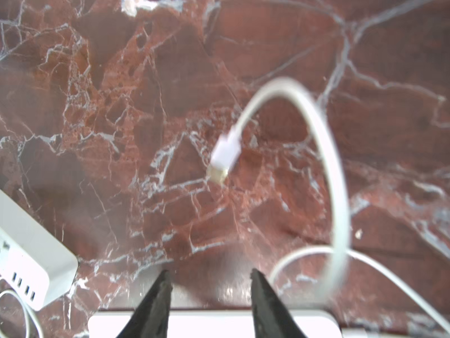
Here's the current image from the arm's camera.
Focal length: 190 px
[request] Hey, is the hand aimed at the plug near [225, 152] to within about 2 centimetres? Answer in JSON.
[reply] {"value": false}
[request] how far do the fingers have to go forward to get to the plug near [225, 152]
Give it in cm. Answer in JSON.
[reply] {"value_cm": 8.4}
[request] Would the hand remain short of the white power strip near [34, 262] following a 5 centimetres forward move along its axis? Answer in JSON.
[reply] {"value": true}
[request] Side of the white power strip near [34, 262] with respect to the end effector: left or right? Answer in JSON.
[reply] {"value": "left"}
